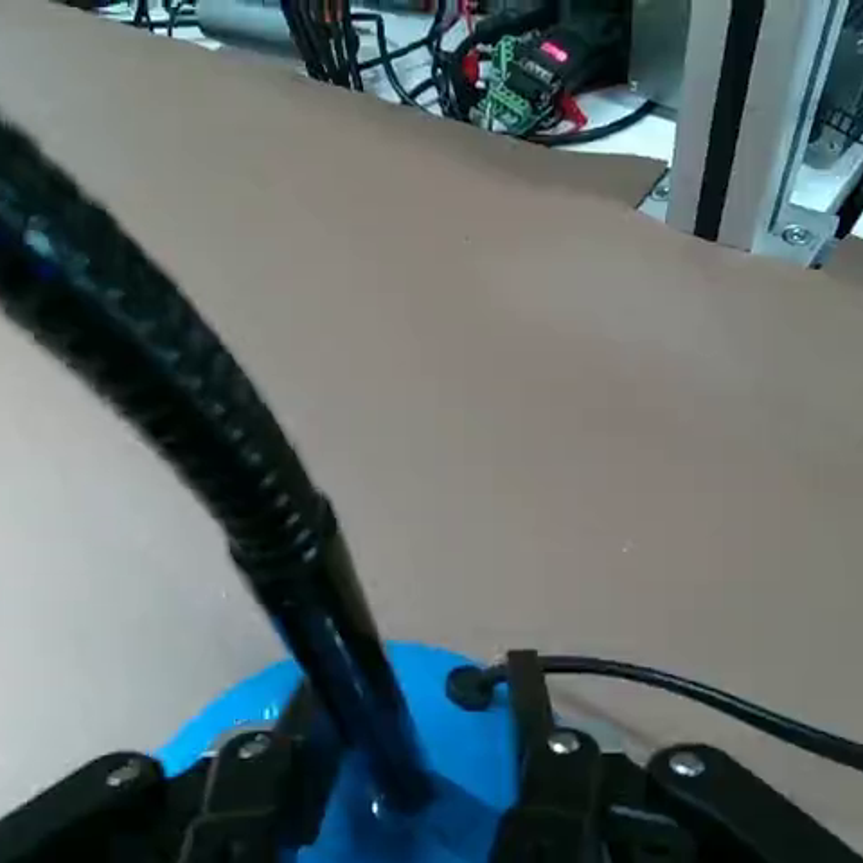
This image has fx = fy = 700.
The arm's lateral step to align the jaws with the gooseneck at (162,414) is 0.6 in left.
